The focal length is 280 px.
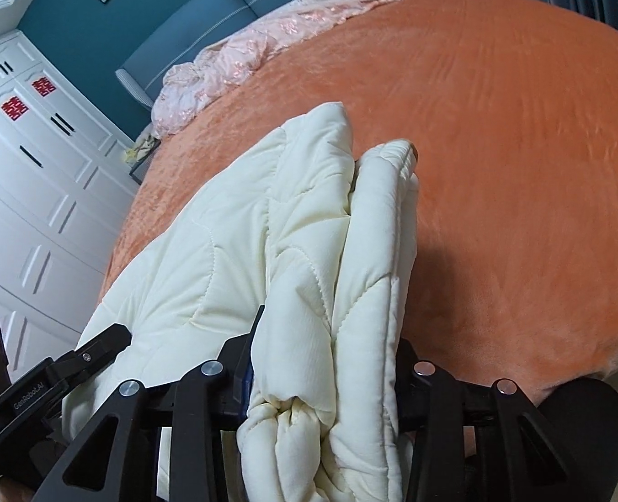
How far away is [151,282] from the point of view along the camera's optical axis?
17.7 cm

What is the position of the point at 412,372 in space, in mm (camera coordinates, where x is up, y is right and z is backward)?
(-39, 33, -80)

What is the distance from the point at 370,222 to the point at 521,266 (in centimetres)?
18.0

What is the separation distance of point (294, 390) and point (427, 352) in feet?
0.556

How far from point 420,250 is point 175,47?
191.7cm

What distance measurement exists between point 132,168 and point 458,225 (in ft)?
7.207

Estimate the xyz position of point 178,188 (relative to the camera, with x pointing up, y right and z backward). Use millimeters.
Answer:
(180, -380, -756)

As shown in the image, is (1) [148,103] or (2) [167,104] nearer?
(2) [167,104]

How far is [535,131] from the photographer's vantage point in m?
0.237

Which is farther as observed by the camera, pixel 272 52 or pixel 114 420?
pixel 272 52

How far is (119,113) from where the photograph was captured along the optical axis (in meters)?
1.689

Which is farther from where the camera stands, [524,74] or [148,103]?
[148,103]

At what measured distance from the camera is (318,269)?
10.1 centimetres

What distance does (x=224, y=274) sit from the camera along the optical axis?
140 millimetres

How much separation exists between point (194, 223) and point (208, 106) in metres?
1.344

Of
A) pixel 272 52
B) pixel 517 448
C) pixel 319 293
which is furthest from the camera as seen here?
pixel 272 52

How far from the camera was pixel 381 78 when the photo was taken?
1.579ft

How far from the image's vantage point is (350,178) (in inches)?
5.21

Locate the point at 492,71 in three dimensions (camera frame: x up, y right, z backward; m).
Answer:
(0.298, 0.304, -0.327)

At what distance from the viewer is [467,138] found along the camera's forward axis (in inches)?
11.55

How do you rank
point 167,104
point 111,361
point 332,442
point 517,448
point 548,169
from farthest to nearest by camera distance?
point 167,104
point 548,169
point 111,361
point 332,442
point 517,448

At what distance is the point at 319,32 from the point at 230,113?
0.615 meters

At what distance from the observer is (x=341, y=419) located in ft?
0.237
